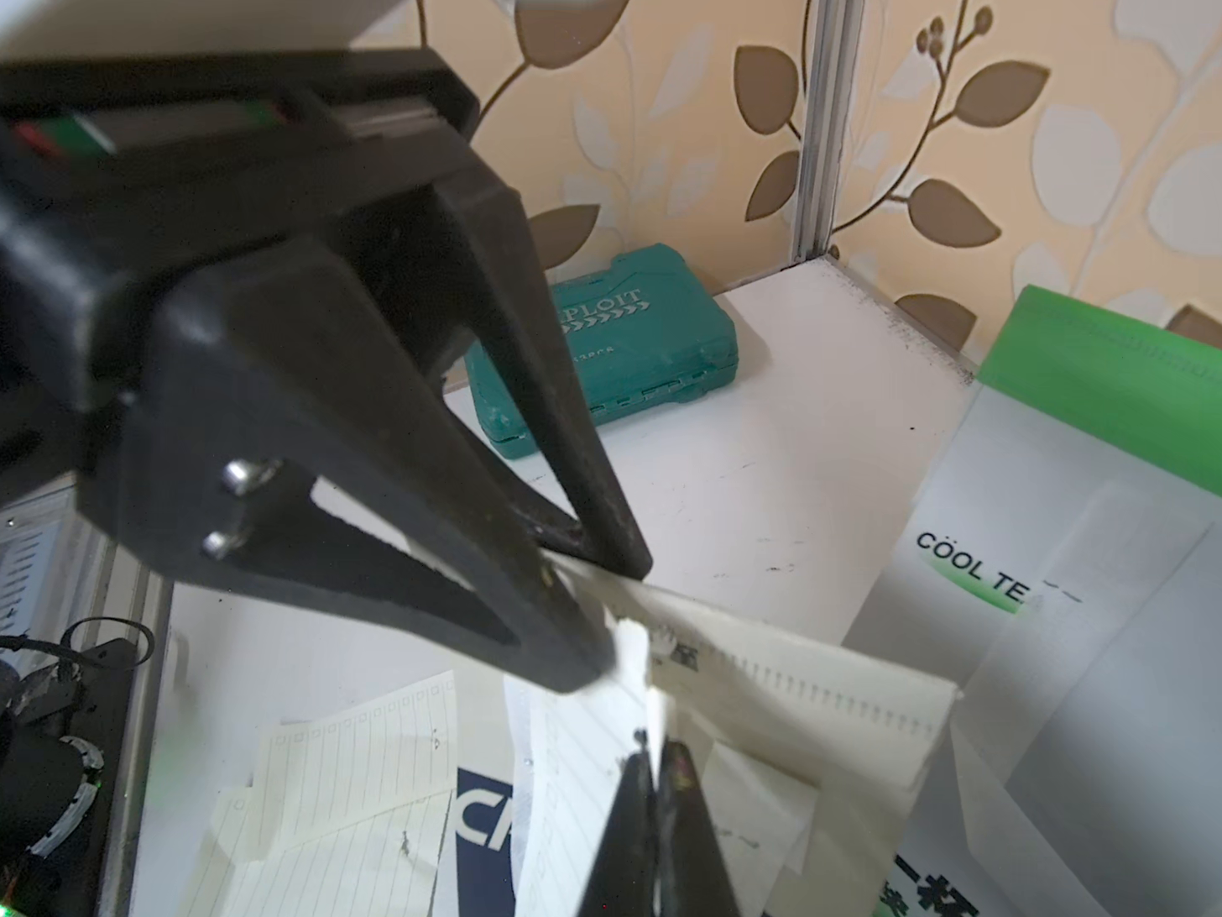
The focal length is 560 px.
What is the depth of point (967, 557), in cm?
20.5
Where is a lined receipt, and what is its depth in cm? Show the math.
Location: (362, 762)
Opposite edges: (327, 718), (360, 821)
Span in the image = √((360 − 327)² + (821 − 718)²) = 108 px
Actual span ≈ 6.9 cm
Distance from the camera = focal length × actual span ÷ span in the image = 560 × 6.9 ÷ 108 = 35.8 cm
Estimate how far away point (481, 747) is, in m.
0.357
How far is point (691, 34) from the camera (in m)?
0.523
